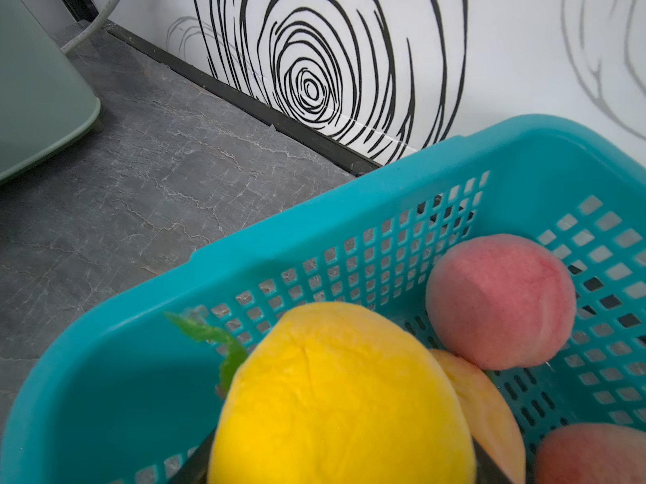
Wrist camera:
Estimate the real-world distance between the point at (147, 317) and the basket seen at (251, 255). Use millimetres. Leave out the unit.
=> 42
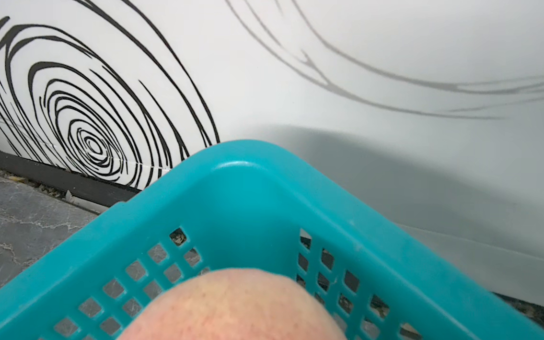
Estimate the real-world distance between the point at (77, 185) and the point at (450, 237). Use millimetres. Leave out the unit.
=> 338
